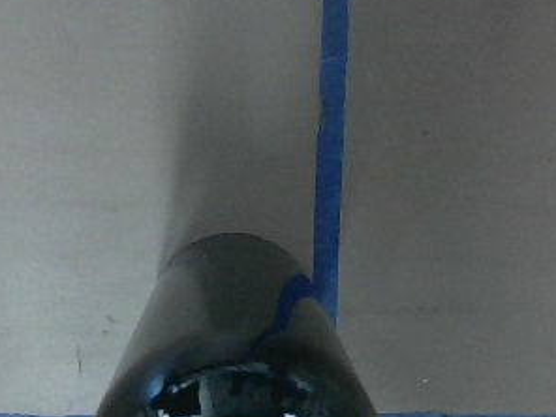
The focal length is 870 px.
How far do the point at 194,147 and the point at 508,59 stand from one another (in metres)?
0.123

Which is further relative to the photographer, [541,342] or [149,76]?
[541,342]

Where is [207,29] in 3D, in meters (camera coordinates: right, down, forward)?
(-0.026, -0.066, 0.329)

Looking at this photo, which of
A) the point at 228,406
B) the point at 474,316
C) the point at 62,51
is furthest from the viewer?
the point at 474,316

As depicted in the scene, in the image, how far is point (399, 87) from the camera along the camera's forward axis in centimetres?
33.6

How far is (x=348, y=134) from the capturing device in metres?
0.338

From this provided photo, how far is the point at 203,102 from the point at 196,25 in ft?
0.092

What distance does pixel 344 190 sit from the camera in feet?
1.118

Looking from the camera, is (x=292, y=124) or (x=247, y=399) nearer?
(x=247, y=399)

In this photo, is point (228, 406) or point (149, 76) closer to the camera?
point (228, 406)

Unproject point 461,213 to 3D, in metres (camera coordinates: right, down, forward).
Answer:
(0.072, 0.002, 0.345)

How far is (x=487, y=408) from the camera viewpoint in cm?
35.8

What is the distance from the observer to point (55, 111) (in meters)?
0.331

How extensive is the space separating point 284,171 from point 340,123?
0.028 m

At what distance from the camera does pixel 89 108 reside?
0.331 meters

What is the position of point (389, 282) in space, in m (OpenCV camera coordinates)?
(0.044, 0.030, 0.347)

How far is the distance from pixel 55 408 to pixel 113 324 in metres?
0.044

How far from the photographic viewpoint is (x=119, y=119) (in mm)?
332

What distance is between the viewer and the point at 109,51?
0.328 m

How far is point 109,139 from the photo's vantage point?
333mm

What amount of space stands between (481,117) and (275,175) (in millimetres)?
82

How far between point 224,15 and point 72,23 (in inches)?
2.22

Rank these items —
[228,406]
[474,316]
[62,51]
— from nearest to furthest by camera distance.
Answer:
1. [228,406]
2. [62,51]
3. [474,316]
